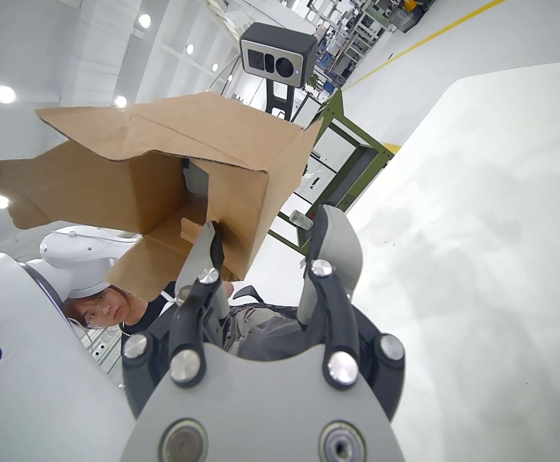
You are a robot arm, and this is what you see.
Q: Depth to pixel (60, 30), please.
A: approx. 2.65m
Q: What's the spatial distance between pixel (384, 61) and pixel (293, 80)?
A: approx. 4.36m
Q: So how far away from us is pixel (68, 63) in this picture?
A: approx. 3.01m
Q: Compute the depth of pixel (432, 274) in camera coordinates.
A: approx. 0.27m
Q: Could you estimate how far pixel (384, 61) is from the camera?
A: approx. 3.21m
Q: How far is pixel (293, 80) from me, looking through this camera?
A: approx. 0.19m
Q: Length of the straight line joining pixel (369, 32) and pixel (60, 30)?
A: approx. 5.58m
